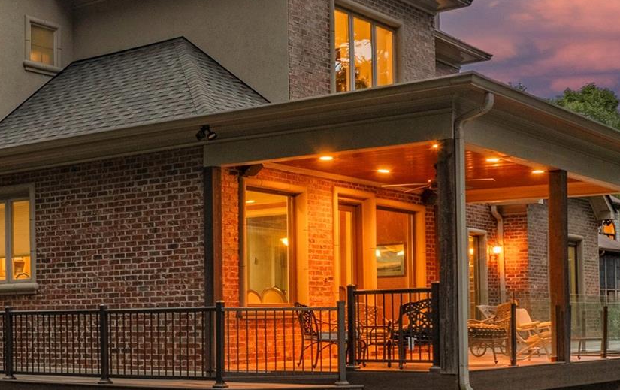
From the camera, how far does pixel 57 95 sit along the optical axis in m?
14.5

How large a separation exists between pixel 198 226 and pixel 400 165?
113 inches

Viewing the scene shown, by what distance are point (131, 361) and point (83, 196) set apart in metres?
2.32

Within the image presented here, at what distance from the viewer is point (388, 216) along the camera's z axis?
51.6 feet

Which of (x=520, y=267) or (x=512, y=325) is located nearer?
(x=512, y=325)

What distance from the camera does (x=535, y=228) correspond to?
70.3 feet

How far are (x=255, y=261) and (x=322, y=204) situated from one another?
1512 millimetres

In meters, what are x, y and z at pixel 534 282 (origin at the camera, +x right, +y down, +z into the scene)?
(4.48, 1.81, 21.42)

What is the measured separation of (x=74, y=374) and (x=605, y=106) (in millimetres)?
64025

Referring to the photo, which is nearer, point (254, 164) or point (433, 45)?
point (254, 164)

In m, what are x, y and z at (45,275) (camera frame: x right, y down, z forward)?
(-3.56, 1.08, 13.25)

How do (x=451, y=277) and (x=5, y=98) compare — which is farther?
(x=5, y=98)

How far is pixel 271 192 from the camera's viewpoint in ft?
42.3

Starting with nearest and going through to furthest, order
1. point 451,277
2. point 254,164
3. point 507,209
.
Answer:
point 451,277, point 254,164, point 507,209

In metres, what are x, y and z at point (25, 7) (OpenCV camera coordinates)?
(-4.27, -2.85, 14.94)

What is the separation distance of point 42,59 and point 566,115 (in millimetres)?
7783

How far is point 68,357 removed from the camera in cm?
1216

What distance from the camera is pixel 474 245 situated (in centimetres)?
2005

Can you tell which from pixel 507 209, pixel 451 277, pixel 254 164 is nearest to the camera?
pixel 451 277

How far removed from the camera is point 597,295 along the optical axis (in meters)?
24.7

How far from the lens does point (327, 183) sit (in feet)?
45.2

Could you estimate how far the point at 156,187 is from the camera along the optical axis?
40.1 feet

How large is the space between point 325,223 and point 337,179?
2.22ft
